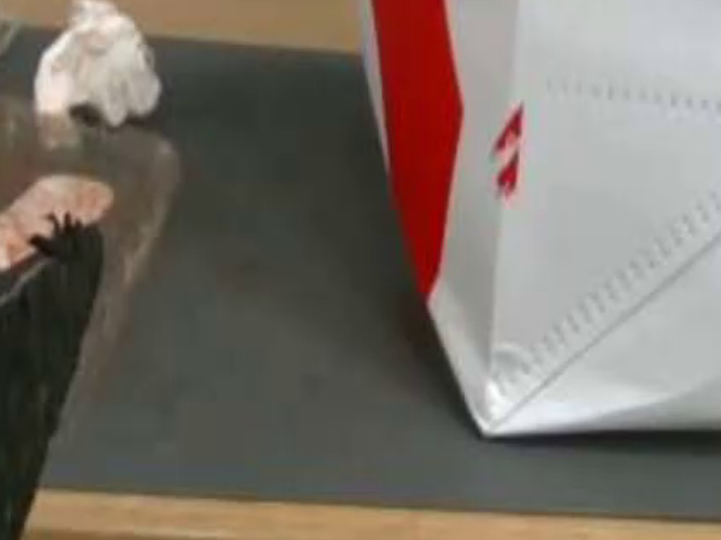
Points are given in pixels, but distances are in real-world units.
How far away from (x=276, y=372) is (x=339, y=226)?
0.108 m

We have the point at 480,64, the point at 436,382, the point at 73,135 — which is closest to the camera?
the point at 480,64

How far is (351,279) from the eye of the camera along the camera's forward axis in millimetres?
394

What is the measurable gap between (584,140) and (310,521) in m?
0.131

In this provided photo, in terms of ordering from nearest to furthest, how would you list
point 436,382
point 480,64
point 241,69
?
point 480,64 → point 436,382 → point 241,69

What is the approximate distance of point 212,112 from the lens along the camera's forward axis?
52.0cm

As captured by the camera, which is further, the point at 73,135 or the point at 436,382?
the point at 73,135

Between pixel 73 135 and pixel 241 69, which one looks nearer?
pixel 73 135

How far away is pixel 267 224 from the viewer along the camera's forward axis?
425 mm

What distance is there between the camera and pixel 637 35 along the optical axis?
0.858 ft

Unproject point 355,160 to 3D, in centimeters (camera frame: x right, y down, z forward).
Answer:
(-0.3, -4.8, 48.7)

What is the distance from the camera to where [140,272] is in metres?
0.377

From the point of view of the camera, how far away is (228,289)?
0.380m

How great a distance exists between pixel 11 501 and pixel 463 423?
0.238 metres

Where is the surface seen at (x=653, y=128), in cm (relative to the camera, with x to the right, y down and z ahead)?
(9.7, -3.5, 27.2)

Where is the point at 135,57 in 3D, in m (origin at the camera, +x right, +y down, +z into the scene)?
(-0.134, -0.096, 0.499)

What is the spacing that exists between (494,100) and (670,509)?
0.126 metres

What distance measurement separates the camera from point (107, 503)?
27.9 centimetres

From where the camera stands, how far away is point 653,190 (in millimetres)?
278

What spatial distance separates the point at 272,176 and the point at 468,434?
0.193 metres

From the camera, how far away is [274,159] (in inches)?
19.02
